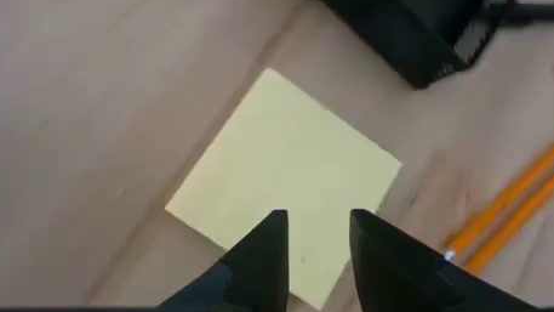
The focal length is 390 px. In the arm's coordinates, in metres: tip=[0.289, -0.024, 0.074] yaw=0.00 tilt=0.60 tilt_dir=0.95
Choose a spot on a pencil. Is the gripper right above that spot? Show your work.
Pencil: pixel (536, 202)
Spot straight below the gripper: (248, 220)
Gap right in the image ~ 0.172 m
Gap up in the image ~ 0.008 m
Image right, in the arm's axes = (cos(yaw), sin(yaw)) = (cos(0.00), sin(0.00)) = (1.000, 0.000)
Image up, in the arm's axes = (-sin(yaw), cos(yaw)) = (0.000, 1.000)
Move = gap right * image right + gap up * image up = 0.172 * (1.000, 0.000) + 0.008 * (0.000, 1.000) = (0.172, 0.008) m
New position = tip + move = (0.289, -0.024) + (0.172, 0.008) = (0.461, -0.016) m
Length of the move = sqrt(0.172**2 + 0.008**2) = 0.172 m
Lined up (within 0.02 m)? 0.172 >= 0.02, so no
